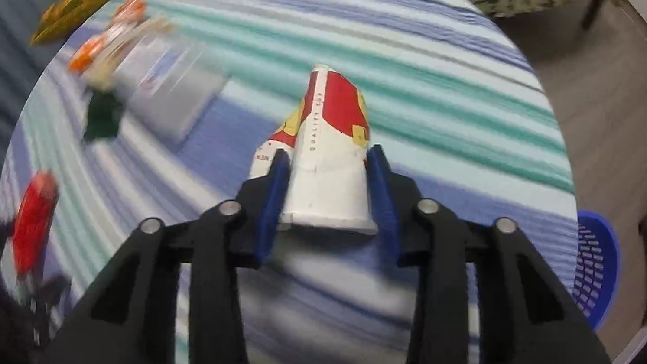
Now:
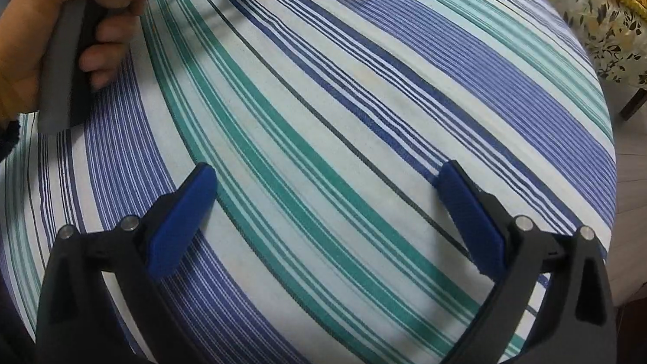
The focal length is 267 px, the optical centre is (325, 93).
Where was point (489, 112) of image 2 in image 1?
[342, 272]
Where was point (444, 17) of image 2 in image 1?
[276, 124]
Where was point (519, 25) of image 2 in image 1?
[401, 68]
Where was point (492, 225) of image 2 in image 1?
on the gripper
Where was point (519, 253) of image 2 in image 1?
on the gripper
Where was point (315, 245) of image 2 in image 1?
out of view
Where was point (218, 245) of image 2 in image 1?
out of view
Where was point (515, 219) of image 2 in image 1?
on the gripper
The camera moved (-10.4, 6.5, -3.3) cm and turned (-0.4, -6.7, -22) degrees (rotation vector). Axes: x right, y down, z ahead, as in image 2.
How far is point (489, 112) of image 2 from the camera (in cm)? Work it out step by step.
Same point in image 1: (342, 272)
Lens distortion: too large to triangulate
Depth by eye ≈ 13.0 cm
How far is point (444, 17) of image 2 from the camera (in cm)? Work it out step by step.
Same point in image 1: (276, 124)
Lens distortion: too large to triangulate
Depth by eye ≈ 18.0 cm
